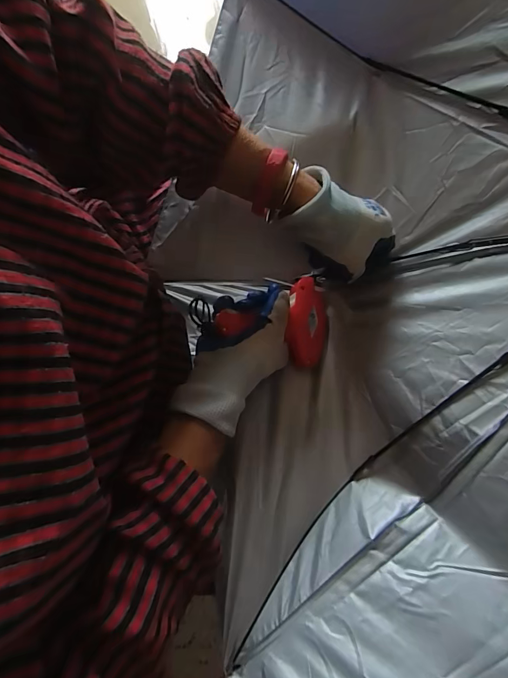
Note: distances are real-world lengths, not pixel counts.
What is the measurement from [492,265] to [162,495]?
0.340 m

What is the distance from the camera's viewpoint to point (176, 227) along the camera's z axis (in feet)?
1.360

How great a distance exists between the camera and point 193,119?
26.4 cm

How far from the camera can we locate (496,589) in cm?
27.1

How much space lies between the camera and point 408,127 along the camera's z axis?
37.9 centimetres

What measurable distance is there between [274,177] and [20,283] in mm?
205

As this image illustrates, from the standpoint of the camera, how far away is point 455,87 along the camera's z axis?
1.163ft

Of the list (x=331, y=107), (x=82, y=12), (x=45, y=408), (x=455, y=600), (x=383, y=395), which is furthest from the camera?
(x=331, y=107)

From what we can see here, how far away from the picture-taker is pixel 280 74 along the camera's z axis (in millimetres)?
398

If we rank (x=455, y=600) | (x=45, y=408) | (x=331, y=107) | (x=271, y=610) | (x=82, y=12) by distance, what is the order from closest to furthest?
1. (x=45, y=408)
2. (x=82, y=12)
3. (x=455, y=600)
4. (x=271, y=610)
5. (x=331, y=107)

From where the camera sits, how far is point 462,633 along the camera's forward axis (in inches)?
10.35

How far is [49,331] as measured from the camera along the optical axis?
0.188 meters

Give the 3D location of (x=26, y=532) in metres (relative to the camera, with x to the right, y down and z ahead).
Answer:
(-0.103, 0.087, 0.180)

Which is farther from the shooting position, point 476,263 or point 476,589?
point 476,263

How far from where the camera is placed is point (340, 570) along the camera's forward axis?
0.311 m

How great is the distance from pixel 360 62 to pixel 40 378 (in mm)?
457

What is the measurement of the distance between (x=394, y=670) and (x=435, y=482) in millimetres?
129

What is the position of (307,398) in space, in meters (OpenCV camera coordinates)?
(0.056, 0.059, 0.386)

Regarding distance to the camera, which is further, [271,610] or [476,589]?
[271,610]

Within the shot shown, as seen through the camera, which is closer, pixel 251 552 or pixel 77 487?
pixel 77 487

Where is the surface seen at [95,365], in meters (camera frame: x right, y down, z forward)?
(-0.107, 0.017, 0.258)

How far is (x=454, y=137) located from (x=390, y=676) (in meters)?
0.450

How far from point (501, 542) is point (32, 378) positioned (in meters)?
0.332
